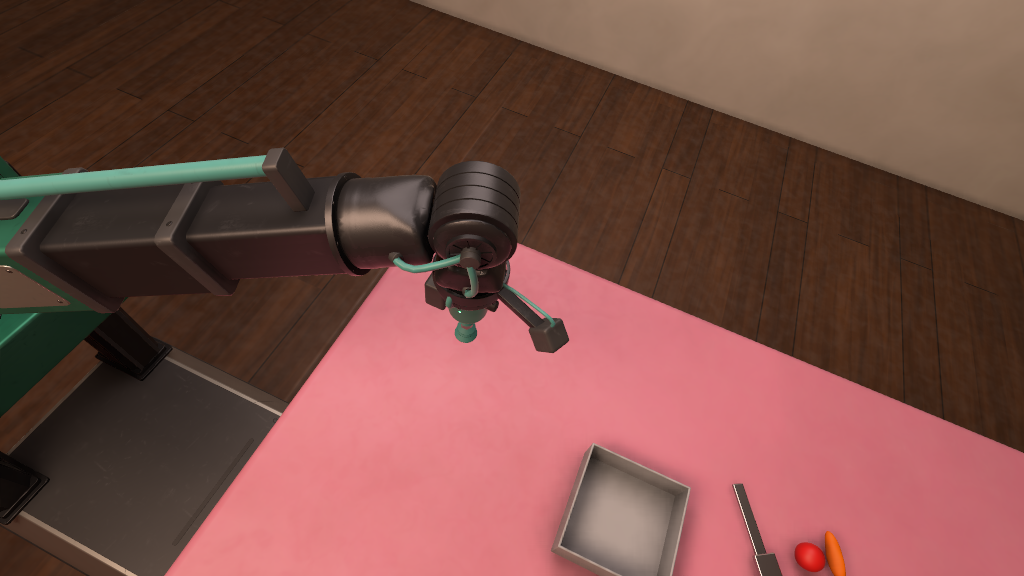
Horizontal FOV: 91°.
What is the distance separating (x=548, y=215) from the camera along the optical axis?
2.011 m

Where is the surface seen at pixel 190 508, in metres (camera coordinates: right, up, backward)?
(-0.692, -0.475, -1.093)

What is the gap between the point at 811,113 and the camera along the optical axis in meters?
2.351

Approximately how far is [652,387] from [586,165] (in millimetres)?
1563

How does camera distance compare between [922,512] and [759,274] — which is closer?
[922,512]

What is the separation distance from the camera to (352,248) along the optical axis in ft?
1.259

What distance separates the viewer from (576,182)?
6.988 ft

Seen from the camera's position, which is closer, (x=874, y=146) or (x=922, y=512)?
(x=922, y=512)

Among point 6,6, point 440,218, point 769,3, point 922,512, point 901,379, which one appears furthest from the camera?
point 6,6

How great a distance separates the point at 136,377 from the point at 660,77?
7.978 feet

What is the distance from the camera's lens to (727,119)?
2.491 metres

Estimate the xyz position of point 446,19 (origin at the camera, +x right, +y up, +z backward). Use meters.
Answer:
(-0.346, 1.419, -2.683)

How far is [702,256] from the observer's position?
1.987 metres

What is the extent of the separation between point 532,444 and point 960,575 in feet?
1.992

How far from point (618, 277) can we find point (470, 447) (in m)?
1.285

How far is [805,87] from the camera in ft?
7.472

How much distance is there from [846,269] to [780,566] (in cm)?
174.3

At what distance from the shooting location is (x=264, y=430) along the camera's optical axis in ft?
3.933

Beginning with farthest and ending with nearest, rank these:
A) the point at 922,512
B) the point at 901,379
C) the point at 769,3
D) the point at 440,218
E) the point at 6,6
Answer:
the point at 6,6
the point at 769,3
the point at 901,379
the point at 922,512
the point at 440,218

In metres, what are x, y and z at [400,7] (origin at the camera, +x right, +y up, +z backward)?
(-0.592, 1.488, -2.695)

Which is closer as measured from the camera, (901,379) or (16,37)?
(901,379)

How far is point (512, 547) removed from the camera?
0.647m

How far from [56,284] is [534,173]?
6.009 feet
